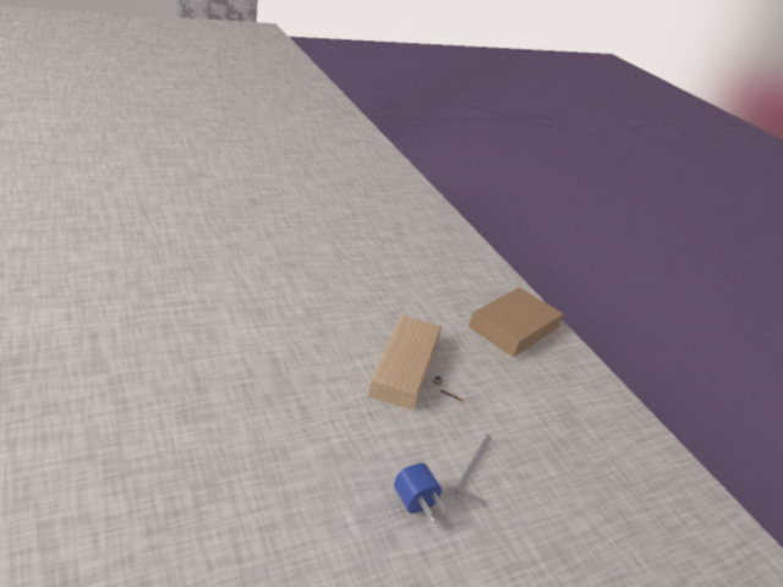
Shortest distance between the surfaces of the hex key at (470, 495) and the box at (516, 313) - 13.4 cm
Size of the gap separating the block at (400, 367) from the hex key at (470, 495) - 7.3 cm
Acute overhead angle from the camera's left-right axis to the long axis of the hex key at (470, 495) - 62 degrees
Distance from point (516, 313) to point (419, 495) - 30.6 cm
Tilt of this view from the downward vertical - 56 degrees
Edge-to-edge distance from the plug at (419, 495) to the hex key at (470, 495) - 2.2 cm
